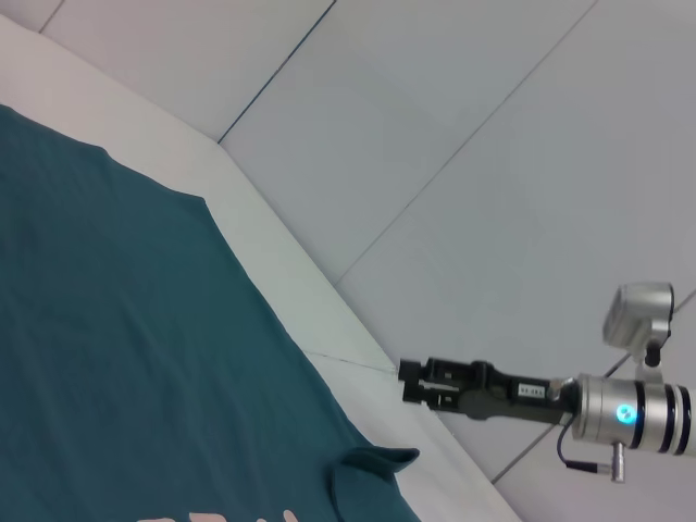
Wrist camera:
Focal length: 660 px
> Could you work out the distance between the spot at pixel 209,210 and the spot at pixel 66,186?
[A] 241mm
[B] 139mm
[A]
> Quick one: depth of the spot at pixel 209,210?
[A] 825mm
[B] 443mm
[A]
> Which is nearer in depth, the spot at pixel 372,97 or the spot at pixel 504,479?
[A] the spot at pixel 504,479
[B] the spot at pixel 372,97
[A]
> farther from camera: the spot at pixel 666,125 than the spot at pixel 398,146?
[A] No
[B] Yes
[A]
